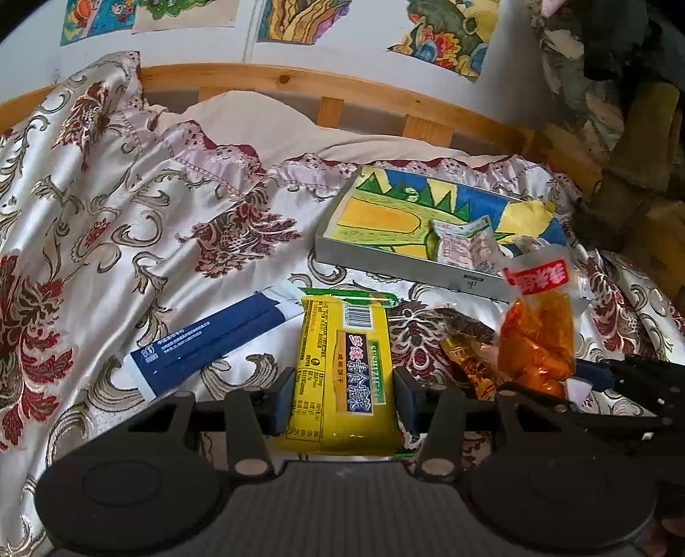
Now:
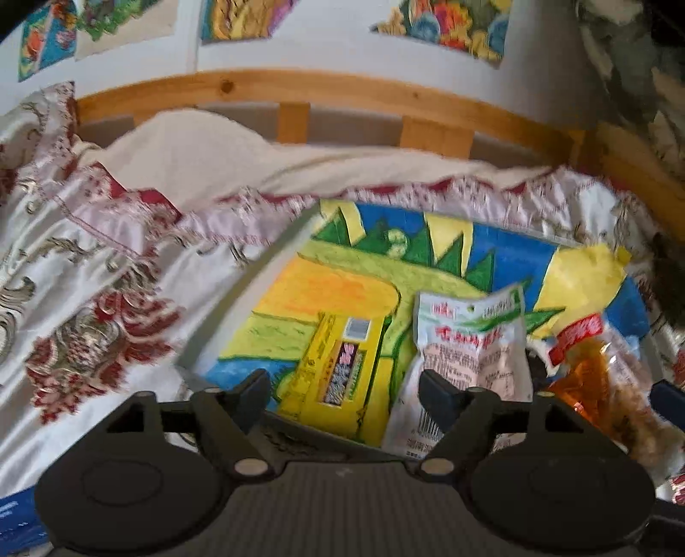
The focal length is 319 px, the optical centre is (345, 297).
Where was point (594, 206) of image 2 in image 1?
[535, 180]
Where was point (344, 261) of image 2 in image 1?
[382, 202]
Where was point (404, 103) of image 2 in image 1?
[408, 106]
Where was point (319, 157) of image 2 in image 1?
[353, 139]
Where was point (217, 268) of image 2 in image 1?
[303, 201]
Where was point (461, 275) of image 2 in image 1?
[451, 213]
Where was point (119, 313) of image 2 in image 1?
[248, 219]
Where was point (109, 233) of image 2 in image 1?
[214, 172]
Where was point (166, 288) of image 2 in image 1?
[273, 209]
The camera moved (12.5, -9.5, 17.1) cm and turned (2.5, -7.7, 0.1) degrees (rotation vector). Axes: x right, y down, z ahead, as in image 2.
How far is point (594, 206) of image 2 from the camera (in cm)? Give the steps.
Match in image 1: (535, 180)
Lens distortion: too large to triangulate
Depth by eye ≈ 29.9 cm
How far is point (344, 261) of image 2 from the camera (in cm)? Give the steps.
Match in image 1: (382, 202)
Lens distortion: small
Corrected for the turn = (382, 202) rotated by (-2.5, 7.7, -0.1) degrees = (426, 215)
Parallax in x = 426 - 344 = 82 px
Pixels from centre = 426 - 345 = 81 px
Depth = (focal length · move right - pixels from centre · move ahead) / parallax = (319 · 12.5 - 81 · 17.1) / 82 = (3987.5 - 1385.1) / 82 = 2602.4 / 82 = 31.7 cm
